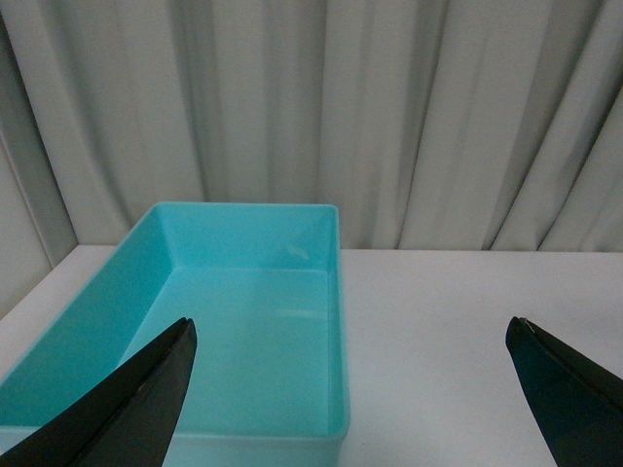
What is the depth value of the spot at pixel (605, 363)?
422 millimeters.

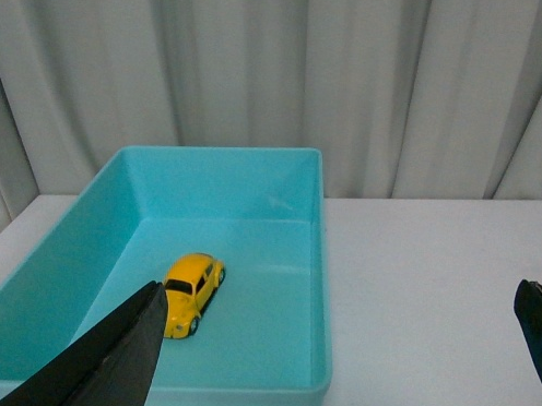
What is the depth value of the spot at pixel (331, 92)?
518 millimeters.

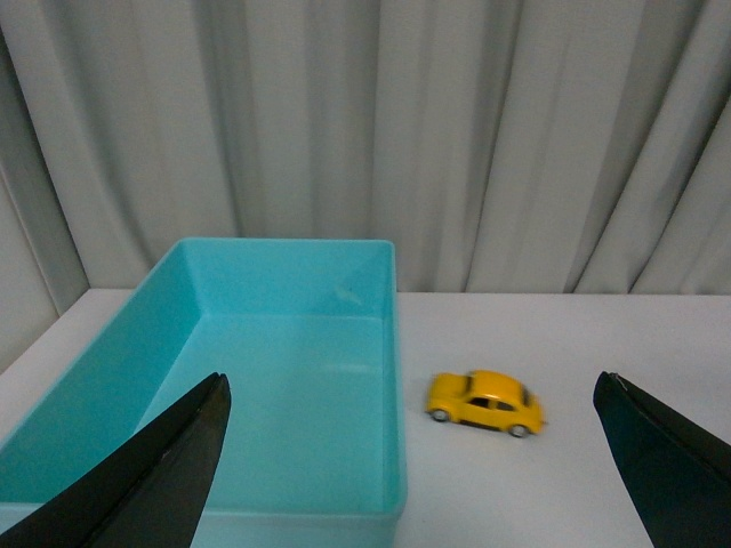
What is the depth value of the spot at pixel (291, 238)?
555 millimeters.

